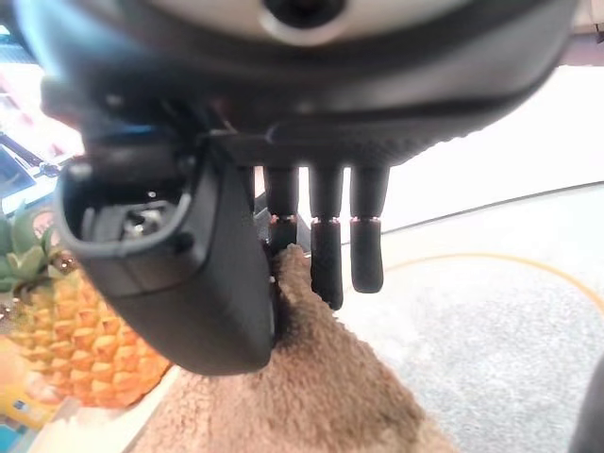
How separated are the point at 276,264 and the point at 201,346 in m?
0.049

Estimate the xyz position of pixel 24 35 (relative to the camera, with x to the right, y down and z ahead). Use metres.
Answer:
(-0.045, -0.032, 0.045)

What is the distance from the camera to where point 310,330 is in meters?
0.099

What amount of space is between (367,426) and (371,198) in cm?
8.3

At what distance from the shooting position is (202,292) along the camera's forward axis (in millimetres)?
61

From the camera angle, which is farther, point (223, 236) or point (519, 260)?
point (519, 260)

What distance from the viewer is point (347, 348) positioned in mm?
100

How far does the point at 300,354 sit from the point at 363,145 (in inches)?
2.78

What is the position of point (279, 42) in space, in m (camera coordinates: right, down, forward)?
(-0.003, -0.031, 0.046)

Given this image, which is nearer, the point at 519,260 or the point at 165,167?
the point at 165,167

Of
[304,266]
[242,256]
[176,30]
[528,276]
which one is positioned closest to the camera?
[176,30]

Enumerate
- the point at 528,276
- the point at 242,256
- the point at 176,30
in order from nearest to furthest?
the point at 176,30 → the point at 242,256 → the point at 528,276

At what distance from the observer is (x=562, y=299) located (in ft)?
0.568

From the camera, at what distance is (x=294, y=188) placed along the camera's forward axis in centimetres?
13.0

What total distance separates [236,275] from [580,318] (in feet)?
0.660

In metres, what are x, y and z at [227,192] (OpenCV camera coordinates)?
(-0.016, -0.010, 0.064)

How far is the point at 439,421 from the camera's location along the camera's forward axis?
0.151m

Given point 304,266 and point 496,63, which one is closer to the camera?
point 496,63

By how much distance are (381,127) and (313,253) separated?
7.6cm

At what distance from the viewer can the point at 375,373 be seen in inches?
3.86

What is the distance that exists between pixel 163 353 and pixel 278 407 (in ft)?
0.145

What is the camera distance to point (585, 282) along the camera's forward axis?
175mm

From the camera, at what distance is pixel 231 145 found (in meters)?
0.061
